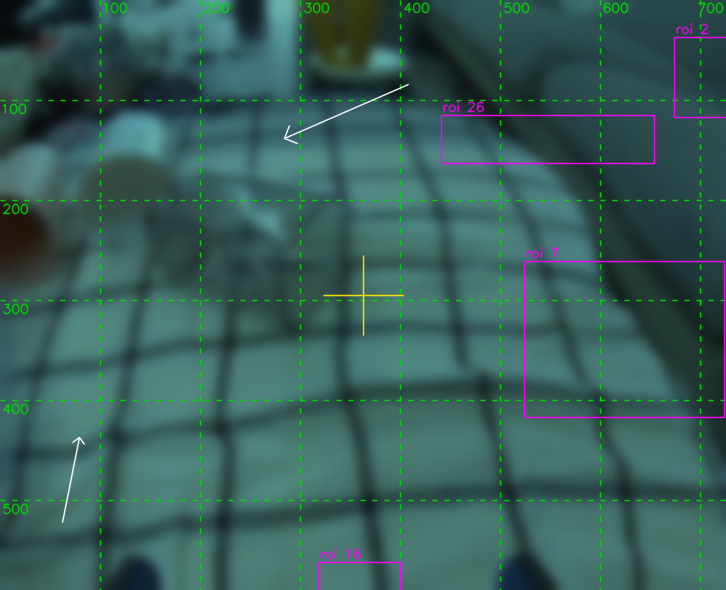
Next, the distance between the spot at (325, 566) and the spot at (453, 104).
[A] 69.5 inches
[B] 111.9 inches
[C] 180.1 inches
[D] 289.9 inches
[A] 69.5 inches
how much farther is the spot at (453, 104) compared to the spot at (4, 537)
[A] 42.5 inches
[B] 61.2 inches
[B] 61.2 inches
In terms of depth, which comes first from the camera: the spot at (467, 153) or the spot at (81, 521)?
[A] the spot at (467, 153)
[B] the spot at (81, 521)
[B] the spot at (81, 521)
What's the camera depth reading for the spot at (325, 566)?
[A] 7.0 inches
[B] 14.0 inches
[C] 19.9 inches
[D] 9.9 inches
[A] 7.0 inches
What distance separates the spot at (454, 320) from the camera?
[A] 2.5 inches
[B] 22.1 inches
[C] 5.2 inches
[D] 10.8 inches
[D] 10.8 inches
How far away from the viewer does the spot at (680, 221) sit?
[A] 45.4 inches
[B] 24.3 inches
[B] 24.3 inches
